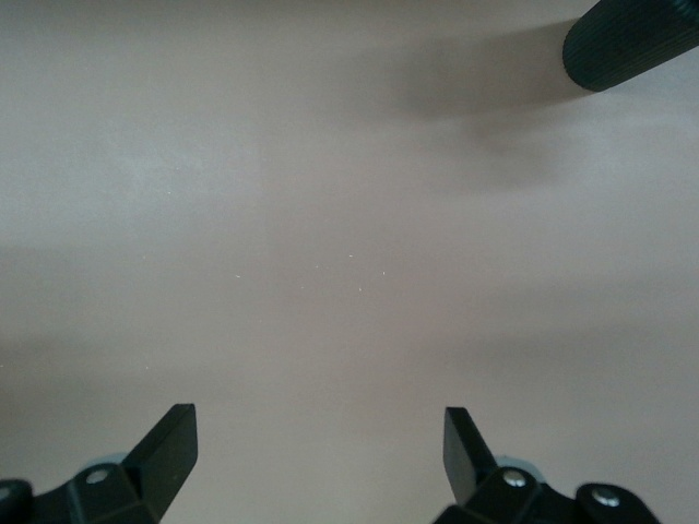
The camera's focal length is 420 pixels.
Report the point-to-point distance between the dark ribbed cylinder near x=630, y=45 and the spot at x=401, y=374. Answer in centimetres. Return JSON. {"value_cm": 46.1}
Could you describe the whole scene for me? A plain, pale greyish surface fills most of the view, with soft shadows and a few tiny light specks on it. Two black gripper fingers with metal fasteners reach in from the bottom corners. Part of a dark, ribbed, rounded object shows at the top right, casting a shadow to its left.
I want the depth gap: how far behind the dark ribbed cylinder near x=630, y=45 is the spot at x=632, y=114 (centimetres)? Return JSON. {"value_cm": 13.6}
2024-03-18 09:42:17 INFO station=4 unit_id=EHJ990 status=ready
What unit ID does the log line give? The unit ID is EHJ990.
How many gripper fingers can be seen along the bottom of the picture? There are two gripper fingers in view.
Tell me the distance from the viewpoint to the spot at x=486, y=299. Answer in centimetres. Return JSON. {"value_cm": 57.9}
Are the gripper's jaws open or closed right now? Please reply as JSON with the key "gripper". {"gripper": "open"}
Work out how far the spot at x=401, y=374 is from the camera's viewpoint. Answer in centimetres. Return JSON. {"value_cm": 59.5}
